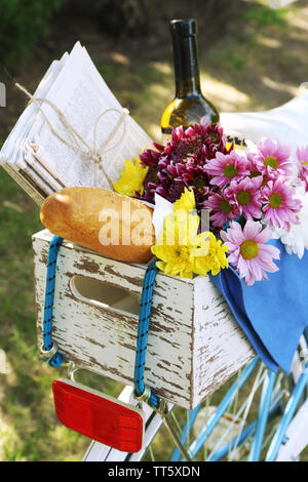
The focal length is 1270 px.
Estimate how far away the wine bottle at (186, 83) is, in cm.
141.1
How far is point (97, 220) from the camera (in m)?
1.227
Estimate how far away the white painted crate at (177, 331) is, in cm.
129.4
